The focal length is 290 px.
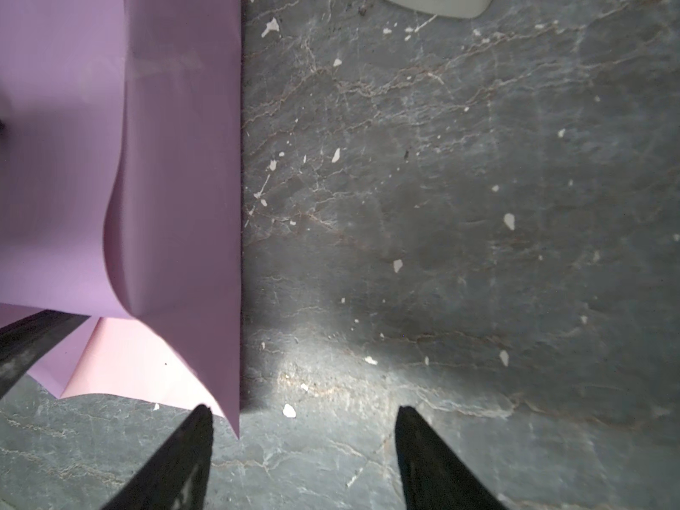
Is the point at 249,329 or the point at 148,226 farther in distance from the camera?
the point at 249,329

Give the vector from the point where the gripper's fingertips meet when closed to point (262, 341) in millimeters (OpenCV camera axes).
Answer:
(-33, -3, 69)

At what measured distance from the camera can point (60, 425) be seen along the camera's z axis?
20.1 cm

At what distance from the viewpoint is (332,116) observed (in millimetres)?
152

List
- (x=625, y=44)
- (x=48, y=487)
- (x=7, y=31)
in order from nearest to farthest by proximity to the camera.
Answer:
(x=7, y=31) < (x=625, y=44) < (x=48, y=487)

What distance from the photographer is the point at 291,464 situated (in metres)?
0.160

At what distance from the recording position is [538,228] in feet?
0.440

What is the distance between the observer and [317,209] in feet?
0.505

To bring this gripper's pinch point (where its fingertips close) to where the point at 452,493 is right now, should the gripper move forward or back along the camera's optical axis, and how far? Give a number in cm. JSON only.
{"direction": "back", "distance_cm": 3.1}

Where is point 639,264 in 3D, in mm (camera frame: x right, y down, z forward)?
(116, 3, 128)

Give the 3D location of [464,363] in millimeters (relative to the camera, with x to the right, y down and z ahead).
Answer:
(56, 47, 141)

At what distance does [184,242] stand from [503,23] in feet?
0.545

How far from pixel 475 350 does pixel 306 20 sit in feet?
0.589

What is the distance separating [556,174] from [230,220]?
0.498ft

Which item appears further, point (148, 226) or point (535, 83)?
point (535, 83)

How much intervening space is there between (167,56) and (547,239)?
0.171m

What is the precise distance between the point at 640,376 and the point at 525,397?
0.131 ft

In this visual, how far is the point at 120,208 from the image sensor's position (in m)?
0.089

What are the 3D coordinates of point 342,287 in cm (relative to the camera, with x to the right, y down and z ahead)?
(0.0, 1.6, 15.2)

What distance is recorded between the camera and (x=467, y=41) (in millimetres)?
138

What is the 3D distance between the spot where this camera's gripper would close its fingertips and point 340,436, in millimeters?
73

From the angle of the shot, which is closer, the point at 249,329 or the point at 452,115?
the point at 452,115

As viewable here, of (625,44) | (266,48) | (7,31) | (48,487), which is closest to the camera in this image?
(7,31)

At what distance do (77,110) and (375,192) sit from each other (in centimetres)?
12.5

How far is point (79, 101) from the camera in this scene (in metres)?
0.090

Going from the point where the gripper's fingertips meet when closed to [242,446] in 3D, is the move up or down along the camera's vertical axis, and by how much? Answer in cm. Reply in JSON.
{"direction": "down", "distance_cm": 5.8}

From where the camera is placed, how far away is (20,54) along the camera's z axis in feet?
0.316
